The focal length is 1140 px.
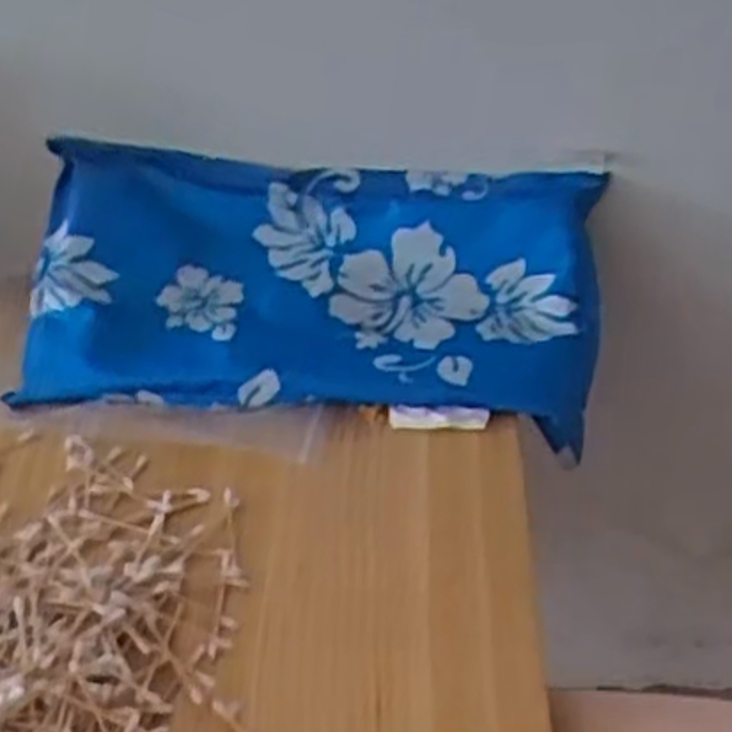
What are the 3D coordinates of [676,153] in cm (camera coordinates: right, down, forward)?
(16.9, -11.6, 65.0)

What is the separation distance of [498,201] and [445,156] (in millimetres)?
123

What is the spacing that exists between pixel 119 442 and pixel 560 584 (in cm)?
40.3

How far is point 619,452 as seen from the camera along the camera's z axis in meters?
0.779

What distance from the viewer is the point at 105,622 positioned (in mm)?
540

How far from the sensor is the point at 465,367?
2.109ft

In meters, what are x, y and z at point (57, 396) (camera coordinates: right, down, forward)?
(-0.182, 0.017, 0.664)

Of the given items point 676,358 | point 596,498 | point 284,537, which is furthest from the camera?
point 596,498

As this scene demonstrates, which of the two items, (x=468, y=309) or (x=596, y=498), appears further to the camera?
(x=596, y=498)

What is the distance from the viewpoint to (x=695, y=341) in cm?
69.4

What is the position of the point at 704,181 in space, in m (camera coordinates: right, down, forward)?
(0.185, -0.100, 0.652)

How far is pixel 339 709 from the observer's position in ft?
1.714

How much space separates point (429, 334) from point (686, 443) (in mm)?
226

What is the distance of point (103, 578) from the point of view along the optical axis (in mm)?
557

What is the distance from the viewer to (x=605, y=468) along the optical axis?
790 mm

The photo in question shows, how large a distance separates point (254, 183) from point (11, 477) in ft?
0.731

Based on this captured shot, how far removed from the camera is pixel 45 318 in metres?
0.688

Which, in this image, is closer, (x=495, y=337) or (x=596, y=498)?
(x=495, y=337)

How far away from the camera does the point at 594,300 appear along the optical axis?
0.660m

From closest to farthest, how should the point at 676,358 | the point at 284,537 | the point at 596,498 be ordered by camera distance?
the point at 284,537, the point at 676,358, the point at 596,498

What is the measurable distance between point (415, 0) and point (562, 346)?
0.213 meters

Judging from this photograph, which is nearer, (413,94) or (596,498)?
(413,94)

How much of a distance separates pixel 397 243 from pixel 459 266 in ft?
0.124
